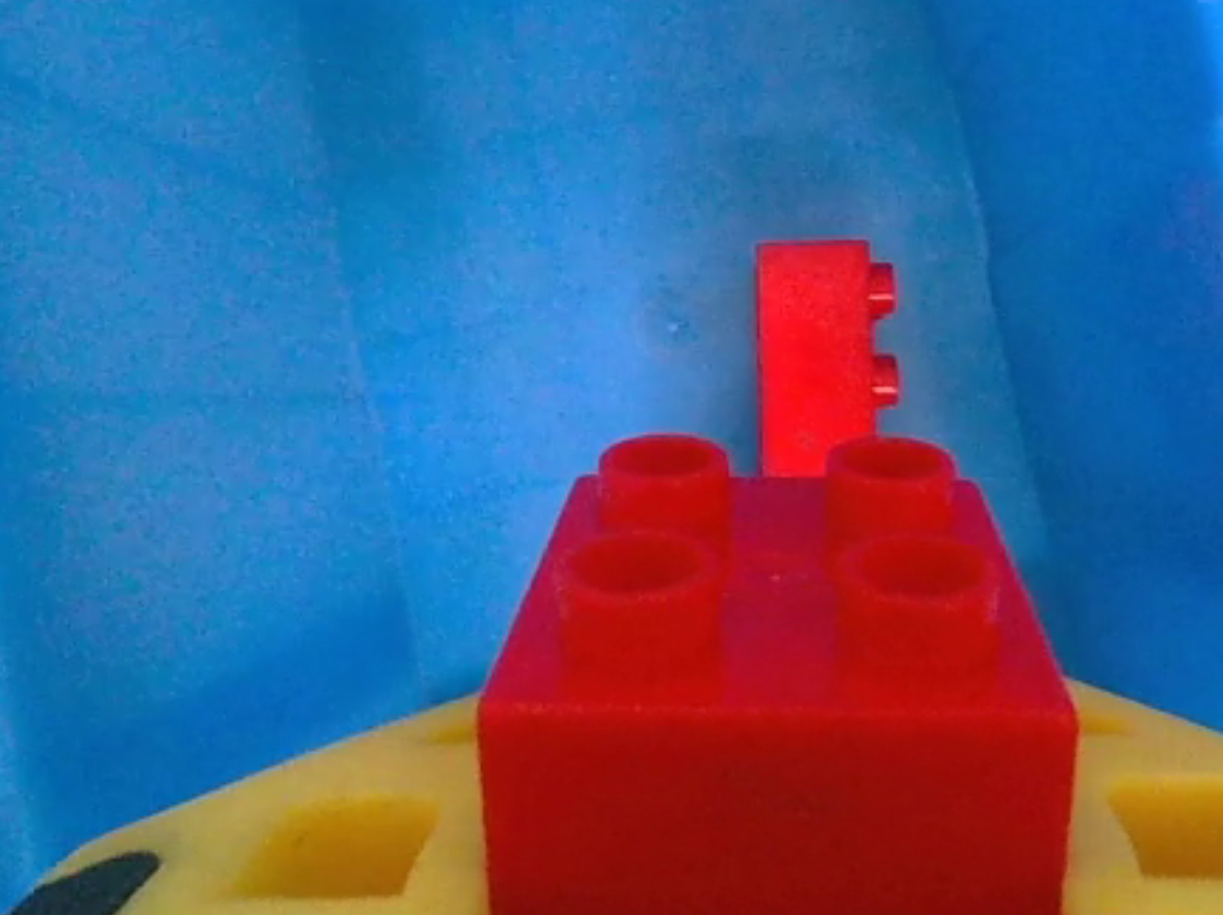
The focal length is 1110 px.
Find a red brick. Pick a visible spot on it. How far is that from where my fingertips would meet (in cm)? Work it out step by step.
Where the fingertips would meet: pixel (763, 737), depth: about 9.3 cm
Red brick: pixel (778, 727), depth: about 5.4 cm
Forward = object depth - fingertip depth = 5.4 - 9.3 = -3.9 cm
Right of the fingertips: about 0.0 cm
Down from the fingertips: about -1.5 cm
Straight-line distance = sqrt(forward^2 + right^2 + down^2) = sqrt((-3.9)^2 + 0.0^2 + (-1.5)^2) = 4.2 cm
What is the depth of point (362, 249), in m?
0.221
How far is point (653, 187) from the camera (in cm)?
22.1
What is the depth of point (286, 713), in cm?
16.1
